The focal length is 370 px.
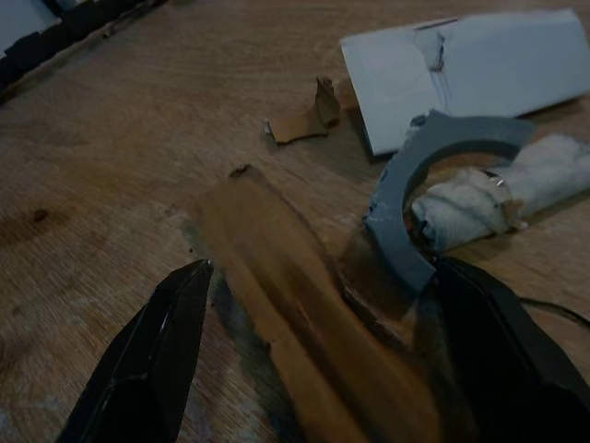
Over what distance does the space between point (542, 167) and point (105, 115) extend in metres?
0.23

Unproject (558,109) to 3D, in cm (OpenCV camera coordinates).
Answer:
(8.8, -3.6, 12.7)

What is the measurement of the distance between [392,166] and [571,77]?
0.07 m

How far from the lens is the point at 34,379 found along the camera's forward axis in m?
0.12

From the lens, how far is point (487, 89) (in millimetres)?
126

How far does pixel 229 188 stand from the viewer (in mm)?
146

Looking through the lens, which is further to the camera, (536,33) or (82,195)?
(82,195)

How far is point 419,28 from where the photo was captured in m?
0.14

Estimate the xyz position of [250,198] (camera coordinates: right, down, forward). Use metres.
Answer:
(-0.016, -0.006, 0.139)

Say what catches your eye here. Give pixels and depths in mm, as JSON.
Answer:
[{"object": "small torn brown scrap", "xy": [309, 115], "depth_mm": 162}]

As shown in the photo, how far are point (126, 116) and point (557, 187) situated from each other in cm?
21.2

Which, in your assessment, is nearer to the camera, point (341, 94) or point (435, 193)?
point (435, 193)

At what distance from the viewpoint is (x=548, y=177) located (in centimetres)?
10.5

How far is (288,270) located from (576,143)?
9.2 centimetres

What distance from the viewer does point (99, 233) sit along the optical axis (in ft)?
0.51

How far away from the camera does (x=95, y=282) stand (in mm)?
139

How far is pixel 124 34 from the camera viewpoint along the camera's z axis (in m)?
0.34

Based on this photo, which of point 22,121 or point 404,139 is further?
point 22,121
